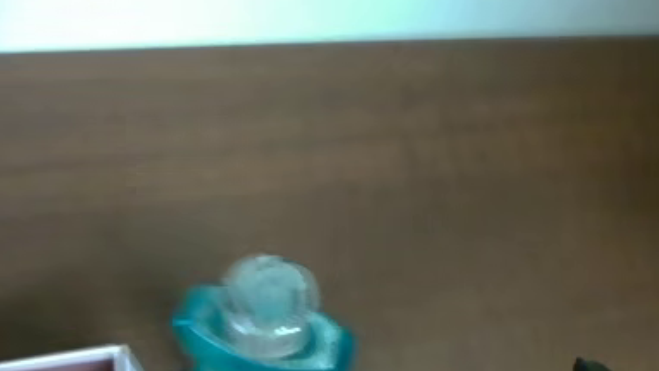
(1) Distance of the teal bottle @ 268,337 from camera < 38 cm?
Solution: Yes.
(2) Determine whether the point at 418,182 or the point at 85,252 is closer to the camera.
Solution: point at 85,252
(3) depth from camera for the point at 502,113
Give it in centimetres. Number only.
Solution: 49.3
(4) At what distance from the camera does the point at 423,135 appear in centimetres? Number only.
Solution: 46.9
